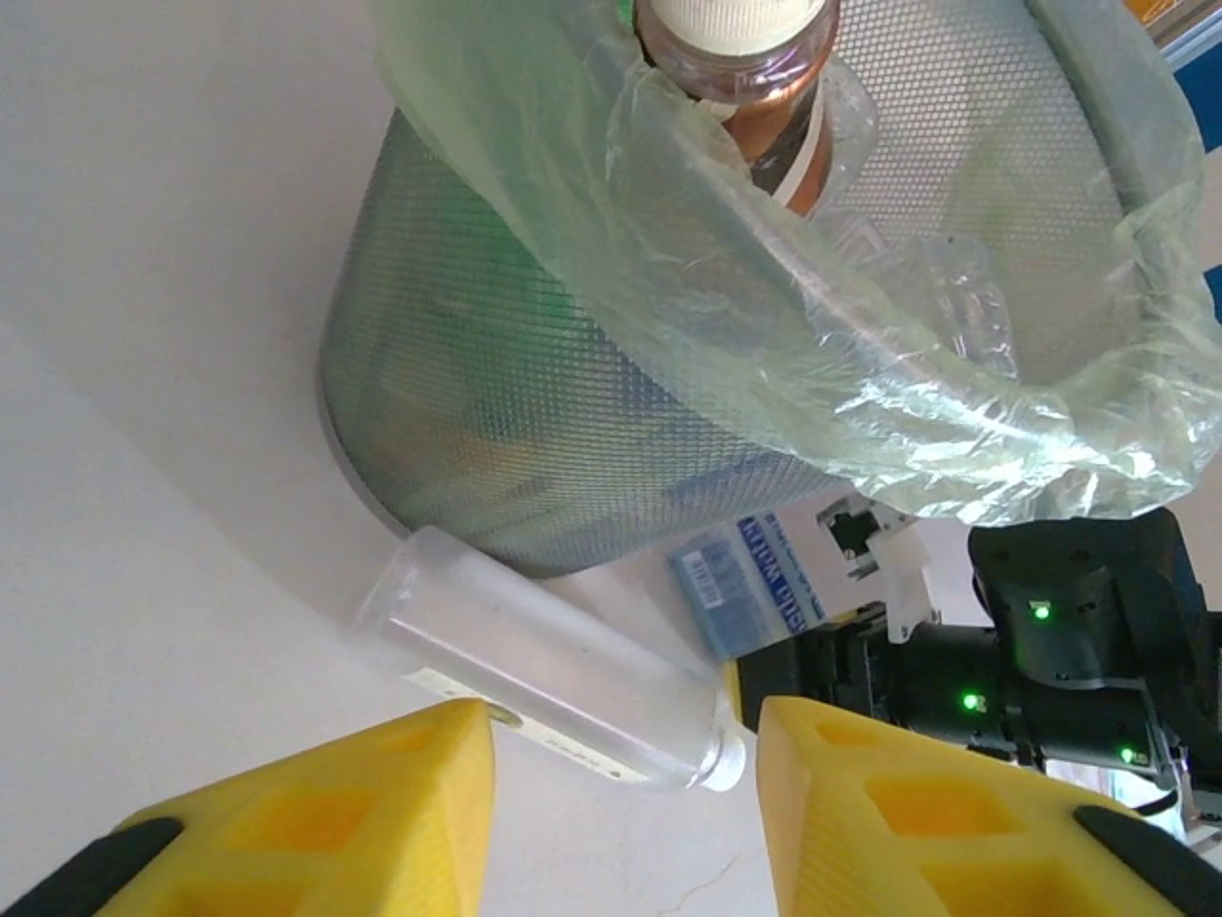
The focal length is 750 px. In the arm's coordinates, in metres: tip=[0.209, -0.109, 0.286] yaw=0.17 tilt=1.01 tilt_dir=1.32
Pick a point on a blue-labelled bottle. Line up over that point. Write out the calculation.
Blue-labelled bottle: pixel (734, 583)
Spot straight below the gripper: (262, 784)
Error right in the picture ≈ 0.218 m
Error up in the picture ≈ 0.103 m
Picture right, in the arm's axes = (cos(yaw), sin(yaw)) = (cos(0.17), sin(0.17)) = (0.986, 0.169)
Picture up, in the arm's axes = (-sin(yaw), cos(yaw)) = (-0.169, 0.986)
Move = error right × picture right + error up × picture up = 0.218 × (0.986, 0.169) + 0.103 × (-0.169, 0.986) = (0.198, 0.138) m
Goal = tip + move = (0.209, -0.109) + (0.198, 0.138) = (0.407, 0.029) m
Distance to move = √(0.198² + 0.138²) = 0.241 m
Lined up before the move (within 0.02 m)? 0.241 ≥ 0.02, so no
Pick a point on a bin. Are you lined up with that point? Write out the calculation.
Bin: pixel (573, 421)
Spot straight below the gripper: (262, 784)
Error right in the picture ≈ 0.045 m
Error up in the picture ≈ 0.100 m
Picture right, in the arm's axes = (cos(yaw), sin(yaw)) = (cos(0.17), sin(0.17)) = (0.986, 0.169)
Picture up, in the arm's axes = (-sin(yaw), cos(yaw)) = (-0.169, 0.986)
Move = error right × picture right + error up × picture up = 0.045 × (0.986, 0.169) + 0.100 × (-0.169, 0.986) = (0.027, 0.106) m
Goal = tip + move = (0.209, -0.109) + (0.027, 0.106) = (0.236, -0.003) m
Distance to move = √(0.027² + 0.106²) = 0.109 m
Lined up (within 0.02 m)? 0.109 ≥ 0.02, so no
